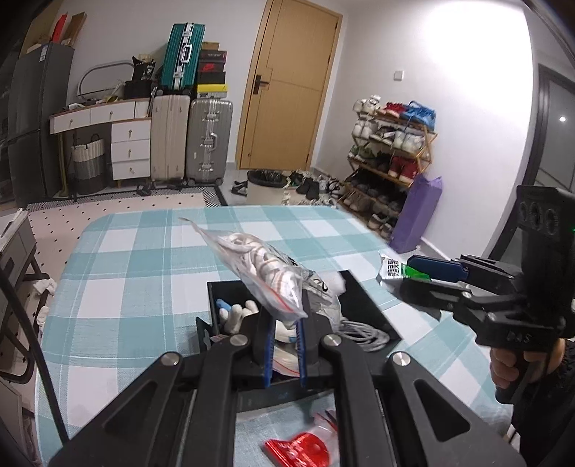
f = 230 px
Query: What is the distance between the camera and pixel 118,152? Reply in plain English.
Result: Maybe 130.1 cm.
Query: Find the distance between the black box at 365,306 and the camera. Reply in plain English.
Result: Roughly 24.4 cm.
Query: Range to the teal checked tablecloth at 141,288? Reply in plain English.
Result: 26.1 cm, roughly.
